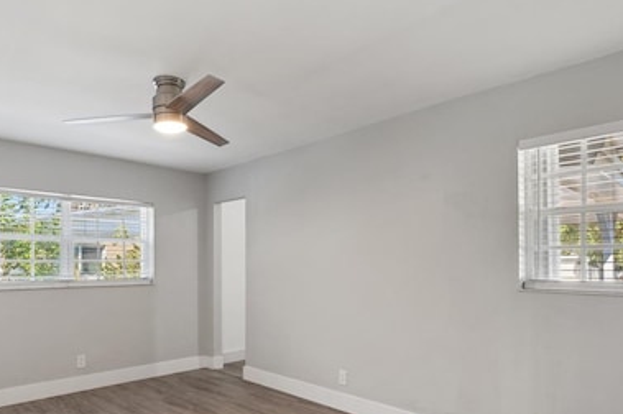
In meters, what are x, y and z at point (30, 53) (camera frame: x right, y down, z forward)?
(-1.59, -0.86, 2.51)

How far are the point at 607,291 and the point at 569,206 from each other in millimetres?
571

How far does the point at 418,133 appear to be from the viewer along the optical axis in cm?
378

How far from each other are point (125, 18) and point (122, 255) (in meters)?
3.34

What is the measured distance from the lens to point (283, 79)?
307 centimetres

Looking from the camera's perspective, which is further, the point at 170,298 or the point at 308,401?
the point at 170,298

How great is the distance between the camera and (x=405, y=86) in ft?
10.8

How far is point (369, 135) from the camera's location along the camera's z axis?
4.13 meters

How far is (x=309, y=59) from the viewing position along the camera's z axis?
281 cm

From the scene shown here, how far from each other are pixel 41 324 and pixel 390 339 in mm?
3309

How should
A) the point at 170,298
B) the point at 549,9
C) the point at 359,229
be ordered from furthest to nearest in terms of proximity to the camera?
1. the point at 170,298
2. the point at 359,229
3. the point at 549,9

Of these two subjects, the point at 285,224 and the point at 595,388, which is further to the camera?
the point at 285,224

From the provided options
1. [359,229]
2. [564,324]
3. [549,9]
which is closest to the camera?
[549,9]

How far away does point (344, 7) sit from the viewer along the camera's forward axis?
2.29 meters

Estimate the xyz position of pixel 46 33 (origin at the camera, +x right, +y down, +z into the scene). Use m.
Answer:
(-1.38, -0.89, 2.32)

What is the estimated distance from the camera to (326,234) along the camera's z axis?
14.3 ft

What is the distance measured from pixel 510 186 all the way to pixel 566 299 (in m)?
0.80

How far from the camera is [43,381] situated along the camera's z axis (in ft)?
13.1

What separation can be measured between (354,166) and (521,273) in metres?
1.66

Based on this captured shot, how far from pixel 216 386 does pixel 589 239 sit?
141 inches

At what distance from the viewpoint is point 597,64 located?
3017mm

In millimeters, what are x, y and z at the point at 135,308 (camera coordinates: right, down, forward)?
(-2015, 1155, 4881)

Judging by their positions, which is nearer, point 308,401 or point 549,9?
point 549,9
